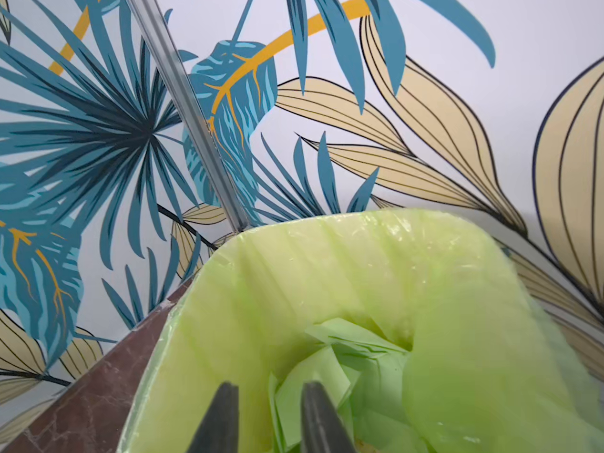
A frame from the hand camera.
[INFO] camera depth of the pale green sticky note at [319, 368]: 12.2 in
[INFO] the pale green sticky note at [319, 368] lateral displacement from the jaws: Right by 1.8 in
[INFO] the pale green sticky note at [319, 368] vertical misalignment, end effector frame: Down by 6.9 in
